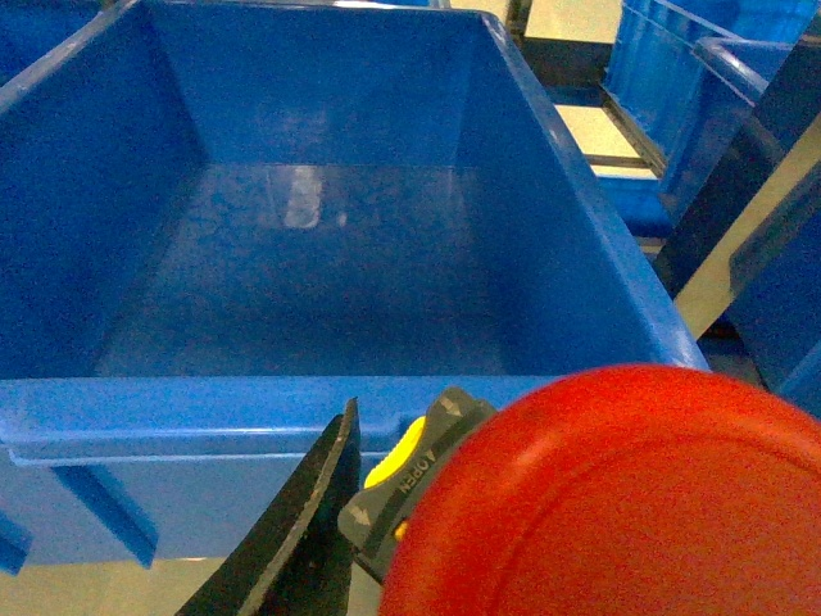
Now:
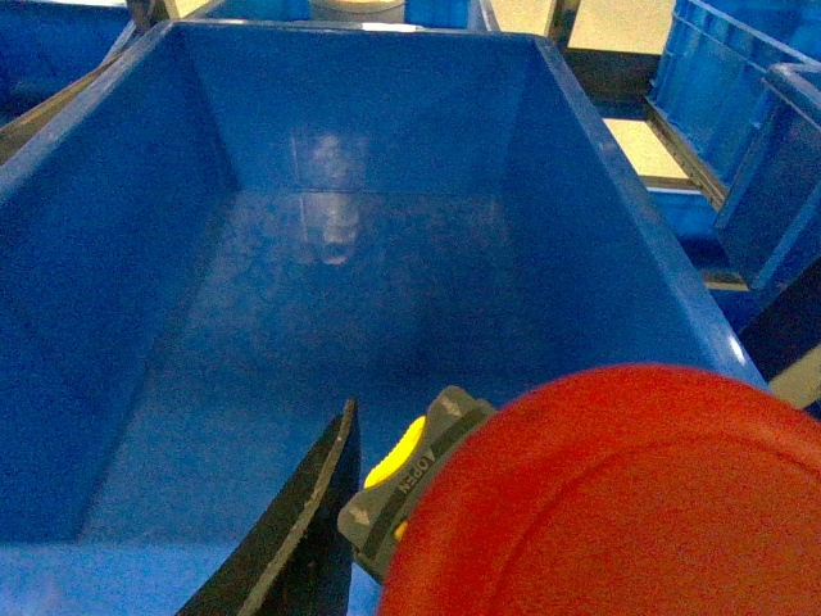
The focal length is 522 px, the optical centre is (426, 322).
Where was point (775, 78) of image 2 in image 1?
[702, 51]
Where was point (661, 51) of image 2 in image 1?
[613, 40]
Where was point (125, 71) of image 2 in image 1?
[90, 35]
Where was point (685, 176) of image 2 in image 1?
[637, 155]
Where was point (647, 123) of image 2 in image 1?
[602, 109]
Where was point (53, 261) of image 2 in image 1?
[23, 200]
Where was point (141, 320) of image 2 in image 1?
[110, 272]
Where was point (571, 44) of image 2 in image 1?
[529, 33]
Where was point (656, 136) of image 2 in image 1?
[611, 121]
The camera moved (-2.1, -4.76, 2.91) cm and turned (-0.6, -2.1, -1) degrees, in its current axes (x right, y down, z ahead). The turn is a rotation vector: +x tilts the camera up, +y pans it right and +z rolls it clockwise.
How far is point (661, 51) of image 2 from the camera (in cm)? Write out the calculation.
Same point in image 1: (613, 40)
Lens distortion: small
With the camera's turn undone = (613, 40) rotated by (0.6, 2.1, 1) degrees = (641, 32)
Disparity in x = 641 - 661 = -20 px
Pixels from centre = 641 - 426 = 215 px
Depth = (focal length × move right - pixels from centre × move ahead) / disparity = (522 × (-2.1) - 215 × 2.91) / (-20) = (-1096.2 - 625.65) / (-20) = -1721.85 / (-20) = 86.1 cm
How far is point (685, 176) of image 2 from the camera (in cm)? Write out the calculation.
Same point in image 1: (637, 155)
Lens distortion: small
With the camera's turn undone = (637, 155) rotated by (0.6, 2.1, 1) degrees = (663, 150)
Disparity in y = 150 - 176 = -26 px
Pixels from centre = 150 - 322 = -172 px
Depth = (focal length × move down - pixels from centre × move ahead) / disparity = (522 × (-4.76) - (-172) × 2.91) / (-26) = (-2484.72 - (-500.52)) / (-26) = -1984.2 / (-26) = 76.3 cm
